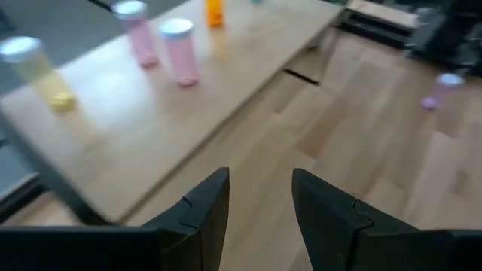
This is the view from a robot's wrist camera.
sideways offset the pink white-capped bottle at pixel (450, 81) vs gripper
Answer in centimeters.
32 centimeters right.
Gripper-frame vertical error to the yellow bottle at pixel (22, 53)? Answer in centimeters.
5 centimeters up.
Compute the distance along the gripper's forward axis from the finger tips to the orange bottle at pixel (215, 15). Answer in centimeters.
25 centimeters.
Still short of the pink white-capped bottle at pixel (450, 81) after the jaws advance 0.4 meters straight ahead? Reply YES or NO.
NO.
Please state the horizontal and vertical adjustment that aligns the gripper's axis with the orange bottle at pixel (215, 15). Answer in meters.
0.05 meters left, then 0.10 meters up.
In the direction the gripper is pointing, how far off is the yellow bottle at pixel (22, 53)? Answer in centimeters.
10 centimeters.
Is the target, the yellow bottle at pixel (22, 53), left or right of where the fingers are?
Left.
